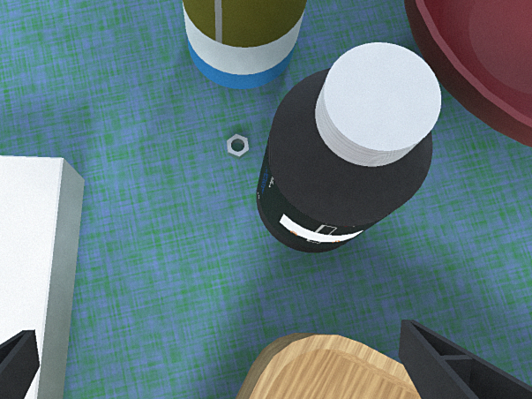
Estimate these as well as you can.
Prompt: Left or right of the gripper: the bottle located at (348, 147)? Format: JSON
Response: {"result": "right"}

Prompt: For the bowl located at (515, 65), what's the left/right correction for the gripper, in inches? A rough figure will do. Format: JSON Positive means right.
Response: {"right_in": 6}

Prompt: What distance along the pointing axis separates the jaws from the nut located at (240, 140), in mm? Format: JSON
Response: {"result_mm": 118}

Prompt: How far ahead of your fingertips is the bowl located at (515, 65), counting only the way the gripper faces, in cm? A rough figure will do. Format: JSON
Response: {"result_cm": 13}

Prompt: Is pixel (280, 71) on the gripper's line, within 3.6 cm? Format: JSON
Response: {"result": false}

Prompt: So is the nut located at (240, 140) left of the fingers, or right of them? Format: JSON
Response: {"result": "right"}

